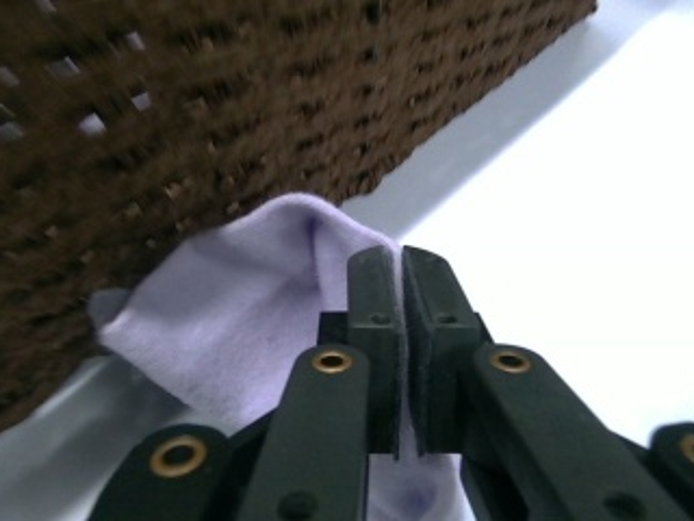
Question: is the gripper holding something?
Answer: yes, it is

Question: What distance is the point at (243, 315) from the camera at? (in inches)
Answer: Approx. 4.7 inches

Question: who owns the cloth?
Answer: can't tell from the photo

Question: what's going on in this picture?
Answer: a black gripper is pinching a pale purple cloth next to a brown woven object on a white surface.

